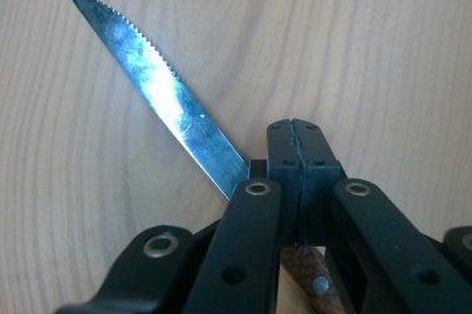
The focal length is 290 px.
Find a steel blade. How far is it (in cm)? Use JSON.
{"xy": [175, 106], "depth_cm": 11.2}
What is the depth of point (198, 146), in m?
0.112
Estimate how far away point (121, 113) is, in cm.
11.2
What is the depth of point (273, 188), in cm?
7.4
